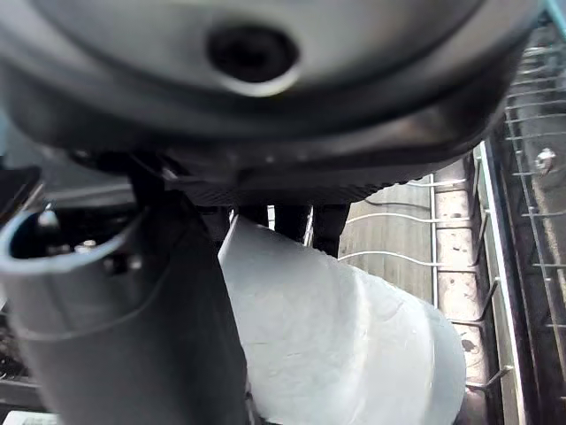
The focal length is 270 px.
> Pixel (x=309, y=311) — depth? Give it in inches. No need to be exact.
4
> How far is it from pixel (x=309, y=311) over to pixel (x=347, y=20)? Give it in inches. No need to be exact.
4
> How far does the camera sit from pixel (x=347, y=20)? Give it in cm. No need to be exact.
4
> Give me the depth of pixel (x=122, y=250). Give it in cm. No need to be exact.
5
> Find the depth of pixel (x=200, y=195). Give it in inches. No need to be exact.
3
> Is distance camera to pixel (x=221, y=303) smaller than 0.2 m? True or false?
true
